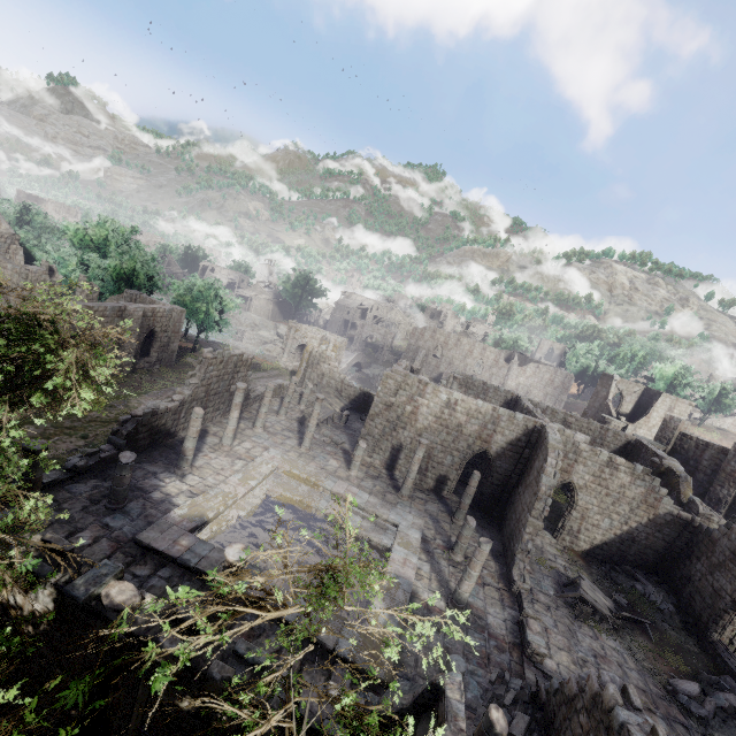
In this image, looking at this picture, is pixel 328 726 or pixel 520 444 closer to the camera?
pixel 328 726

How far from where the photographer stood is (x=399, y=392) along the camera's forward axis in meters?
24.8

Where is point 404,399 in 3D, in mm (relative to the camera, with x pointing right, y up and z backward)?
(2436, -2127, -24750)

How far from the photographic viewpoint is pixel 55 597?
6562 mm

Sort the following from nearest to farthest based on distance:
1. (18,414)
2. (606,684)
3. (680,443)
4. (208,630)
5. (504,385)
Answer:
(208,630) < (606,684) < (18,414) < (680,443) < (504,385)

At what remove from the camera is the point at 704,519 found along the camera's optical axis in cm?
2080

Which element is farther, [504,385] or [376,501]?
[504,385]

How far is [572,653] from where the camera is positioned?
1505 centimetres

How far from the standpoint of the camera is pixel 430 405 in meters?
24.4

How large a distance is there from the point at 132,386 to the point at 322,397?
1703cm

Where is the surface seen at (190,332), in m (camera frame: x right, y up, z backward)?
(-29.00, 5.72, -60.06)

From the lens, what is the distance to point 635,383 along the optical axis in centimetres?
4200

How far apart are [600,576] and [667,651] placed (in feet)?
14.3

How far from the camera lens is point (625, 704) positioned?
29.0 feet

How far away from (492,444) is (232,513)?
52.1 ft

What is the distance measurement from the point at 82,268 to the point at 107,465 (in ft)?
125

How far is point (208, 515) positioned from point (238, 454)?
5.89m

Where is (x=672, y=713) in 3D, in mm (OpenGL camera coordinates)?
(11443, -13000, -13844)

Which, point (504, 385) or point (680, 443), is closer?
point (680, 443)

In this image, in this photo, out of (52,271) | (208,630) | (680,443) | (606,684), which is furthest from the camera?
(52,271)

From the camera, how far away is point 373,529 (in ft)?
62.6

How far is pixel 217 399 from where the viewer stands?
23.4 m

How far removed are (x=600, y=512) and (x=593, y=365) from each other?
66.3 m
